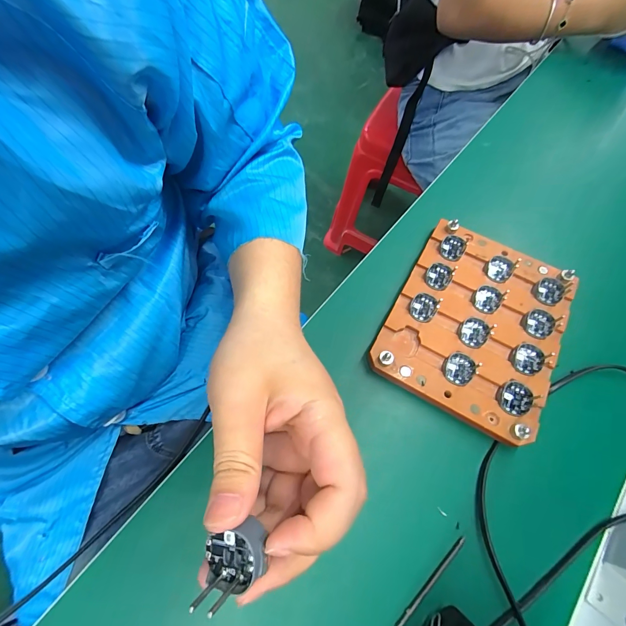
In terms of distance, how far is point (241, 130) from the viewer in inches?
9.87

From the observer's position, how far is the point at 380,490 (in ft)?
0.90

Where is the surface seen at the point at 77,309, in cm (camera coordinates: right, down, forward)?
(-16.0, -0.2, 22.2)

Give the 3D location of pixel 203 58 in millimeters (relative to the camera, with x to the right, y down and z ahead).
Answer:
(-64, -149, 191)

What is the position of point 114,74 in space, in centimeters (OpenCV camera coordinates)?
(-8.6, -10.3, 14.1)

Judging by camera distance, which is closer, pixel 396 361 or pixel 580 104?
pixel 396 361

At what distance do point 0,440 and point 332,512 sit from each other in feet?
0.95

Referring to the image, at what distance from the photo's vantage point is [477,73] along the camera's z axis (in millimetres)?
572

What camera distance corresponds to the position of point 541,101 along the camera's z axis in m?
0.45

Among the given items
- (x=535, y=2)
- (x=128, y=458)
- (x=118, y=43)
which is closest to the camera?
(x=118, y=43)

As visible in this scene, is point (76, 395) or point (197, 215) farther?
point (197, 215)

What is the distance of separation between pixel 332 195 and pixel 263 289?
115.4 centimetres

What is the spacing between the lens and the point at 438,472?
28.0 cm

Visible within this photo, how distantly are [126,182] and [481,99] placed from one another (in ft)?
2.20

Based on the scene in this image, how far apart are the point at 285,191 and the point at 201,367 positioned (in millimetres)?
214

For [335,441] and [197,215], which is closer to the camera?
[335,441]

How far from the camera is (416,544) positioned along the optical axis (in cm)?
25.9

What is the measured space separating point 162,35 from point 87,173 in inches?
2.81

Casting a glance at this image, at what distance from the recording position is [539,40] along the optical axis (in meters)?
0.49

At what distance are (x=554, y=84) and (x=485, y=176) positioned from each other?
0.692 feet

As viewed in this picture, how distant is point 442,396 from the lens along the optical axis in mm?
285

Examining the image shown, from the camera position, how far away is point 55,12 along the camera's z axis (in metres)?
0.12

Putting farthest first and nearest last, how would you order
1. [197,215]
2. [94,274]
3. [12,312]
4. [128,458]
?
[128,458], [197,215], [94,274], [12,312]
